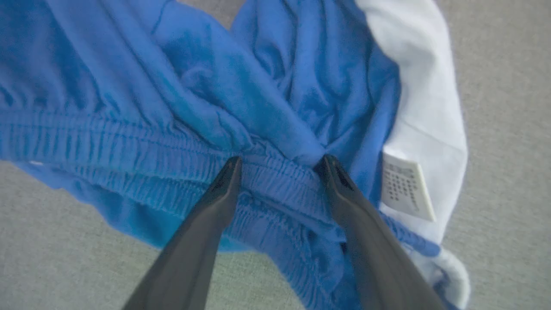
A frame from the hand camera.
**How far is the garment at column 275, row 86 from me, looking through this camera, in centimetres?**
Depth: 11 centimetres.

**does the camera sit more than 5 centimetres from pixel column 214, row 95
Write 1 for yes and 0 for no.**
1

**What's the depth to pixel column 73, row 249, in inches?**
Somewhere near 5 inches.

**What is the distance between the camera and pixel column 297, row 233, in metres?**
It's roughly 0.10 metres from the lens.

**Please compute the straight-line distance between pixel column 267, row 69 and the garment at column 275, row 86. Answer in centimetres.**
~1 centimetre

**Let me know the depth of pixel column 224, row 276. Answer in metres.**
Roughly 0.11 metres from the viewpoint.

